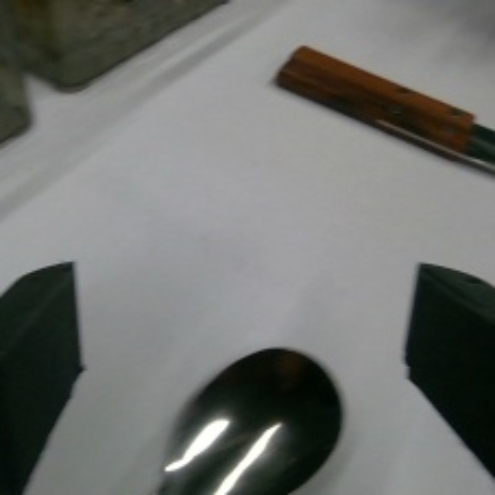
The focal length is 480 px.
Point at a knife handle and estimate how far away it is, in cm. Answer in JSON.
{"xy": [323, 79], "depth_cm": 24.0}
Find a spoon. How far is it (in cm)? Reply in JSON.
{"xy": [258, 426], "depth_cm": 12.8}
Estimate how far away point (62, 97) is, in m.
0.229
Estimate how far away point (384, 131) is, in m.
0.233
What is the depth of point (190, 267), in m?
0.174
